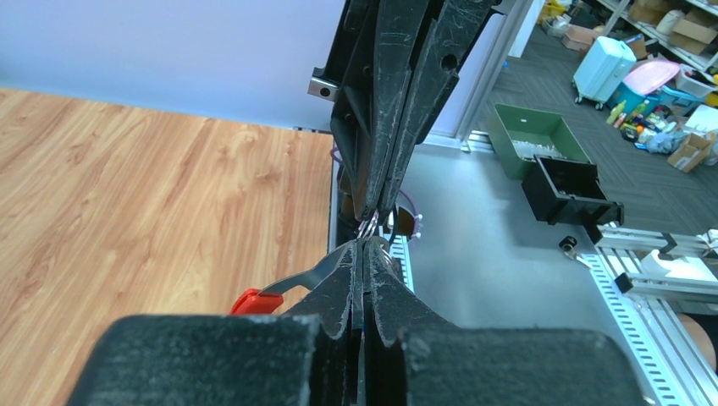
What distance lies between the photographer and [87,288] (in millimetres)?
457

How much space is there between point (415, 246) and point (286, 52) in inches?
17.95

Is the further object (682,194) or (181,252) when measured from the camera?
(682,194)

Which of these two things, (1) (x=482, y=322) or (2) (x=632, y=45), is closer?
(1) (x=482, y=322)

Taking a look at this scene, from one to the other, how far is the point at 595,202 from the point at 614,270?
0.421 ft

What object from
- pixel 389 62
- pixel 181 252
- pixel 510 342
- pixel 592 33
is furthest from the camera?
pixel 592 33

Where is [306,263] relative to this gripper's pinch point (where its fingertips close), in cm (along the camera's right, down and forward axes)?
(-8.7, 6.8, 39.7)

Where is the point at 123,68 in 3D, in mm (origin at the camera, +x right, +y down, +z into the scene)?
(-491, -281, 733)

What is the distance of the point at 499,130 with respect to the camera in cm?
84.3

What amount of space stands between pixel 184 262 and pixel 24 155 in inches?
13.63

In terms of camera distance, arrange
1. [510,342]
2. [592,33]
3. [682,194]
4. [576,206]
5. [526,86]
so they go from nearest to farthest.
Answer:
[510,342], [576,206], [682,194], [526,86], [592,33]

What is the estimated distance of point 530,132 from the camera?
930mm

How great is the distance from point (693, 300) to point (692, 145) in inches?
116.74

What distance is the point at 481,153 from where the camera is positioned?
0.847 metres

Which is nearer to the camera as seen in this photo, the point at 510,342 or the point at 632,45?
the point at 510,342

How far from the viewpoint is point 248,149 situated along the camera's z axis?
70.1 cm

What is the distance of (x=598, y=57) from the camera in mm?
3131

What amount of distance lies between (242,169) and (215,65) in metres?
0.246

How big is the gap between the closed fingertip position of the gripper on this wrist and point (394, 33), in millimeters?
96

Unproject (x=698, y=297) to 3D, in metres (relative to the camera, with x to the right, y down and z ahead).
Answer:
(0.585, 0.159, 0.636)

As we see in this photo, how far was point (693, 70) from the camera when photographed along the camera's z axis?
10.685 feet

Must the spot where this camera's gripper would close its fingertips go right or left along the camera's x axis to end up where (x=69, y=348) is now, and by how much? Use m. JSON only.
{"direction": "left", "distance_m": 0.332}

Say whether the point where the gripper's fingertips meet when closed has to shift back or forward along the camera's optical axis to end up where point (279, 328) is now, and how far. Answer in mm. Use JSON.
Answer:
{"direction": "back", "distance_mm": 116}

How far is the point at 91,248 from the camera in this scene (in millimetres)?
496

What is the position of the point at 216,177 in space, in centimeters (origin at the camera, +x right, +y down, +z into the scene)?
(-25.9, -5.1, 63.4)

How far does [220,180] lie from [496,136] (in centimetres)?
61.0

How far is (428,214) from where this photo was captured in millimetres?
671
